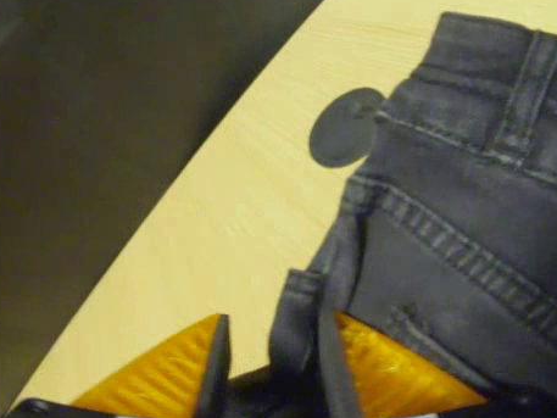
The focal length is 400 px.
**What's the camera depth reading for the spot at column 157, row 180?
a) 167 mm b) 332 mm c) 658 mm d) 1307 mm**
b) 332 mm

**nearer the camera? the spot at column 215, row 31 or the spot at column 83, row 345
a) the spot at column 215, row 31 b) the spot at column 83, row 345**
a) the spot at column 215, row 31

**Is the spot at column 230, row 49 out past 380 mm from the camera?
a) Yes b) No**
b) No

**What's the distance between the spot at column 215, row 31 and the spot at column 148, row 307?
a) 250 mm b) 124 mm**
a) 250 mm

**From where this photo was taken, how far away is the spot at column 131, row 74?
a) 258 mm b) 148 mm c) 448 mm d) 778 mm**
a) 258 mm

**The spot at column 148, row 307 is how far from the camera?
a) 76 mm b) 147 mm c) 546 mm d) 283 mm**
d) 283 mm

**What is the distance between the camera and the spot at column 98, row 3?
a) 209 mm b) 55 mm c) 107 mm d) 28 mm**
a) 209 mm

